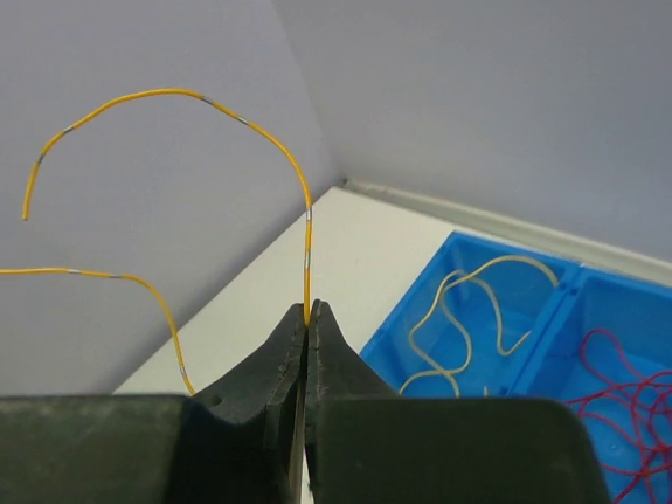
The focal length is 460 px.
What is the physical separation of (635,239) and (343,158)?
52.1 cm

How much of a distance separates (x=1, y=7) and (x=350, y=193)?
58.3 cm

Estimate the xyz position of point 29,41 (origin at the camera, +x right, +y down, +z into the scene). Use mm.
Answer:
(-359, -247, 529)

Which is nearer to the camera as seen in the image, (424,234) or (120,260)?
(120,260)

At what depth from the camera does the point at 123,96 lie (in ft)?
2.026

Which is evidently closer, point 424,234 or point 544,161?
point 544,161

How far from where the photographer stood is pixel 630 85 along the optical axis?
474 mm

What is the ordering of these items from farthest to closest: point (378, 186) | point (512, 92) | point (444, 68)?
1. point (378, 186)
2. point (444, 68)
3. point (512, 92)

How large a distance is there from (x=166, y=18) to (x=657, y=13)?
1.881 feet

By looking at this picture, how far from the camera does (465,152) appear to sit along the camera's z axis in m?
0.693

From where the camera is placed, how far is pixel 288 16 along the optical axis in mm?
741

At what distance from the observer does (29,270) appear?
601 mm

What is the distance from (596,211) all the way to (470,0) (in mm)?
312

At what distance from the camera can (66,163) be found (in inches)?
23.35

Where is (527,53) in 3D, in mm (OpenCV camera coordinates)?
(216, -225, 522)

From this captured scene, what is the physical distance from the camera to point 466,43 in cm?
56.5

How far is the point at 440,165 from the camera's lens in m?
0.750

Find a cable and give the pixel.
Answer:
(276, 143)
